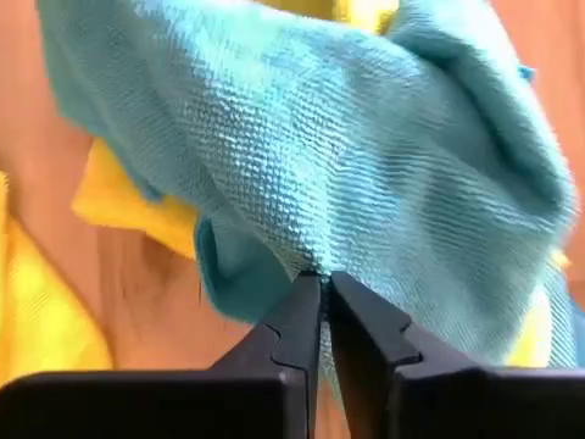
Q1. Where along the depth axis is the point at column 233, row 324, counting from the camera in centimetres?
A1. 19.6 cm

Q2. Straight-line distance, the point at column 94, row 61 to the point at column 523, row 206 in centimetres?
A2. 13.7 cm

Q3. The point at column 441, row 207 — depth in centimetres?
A3. 11.3 cm

Q4. Is the point at column 133, row 327 more in the foreground than the point at column 523, row 206? Reply YES or NO.
A4. NO

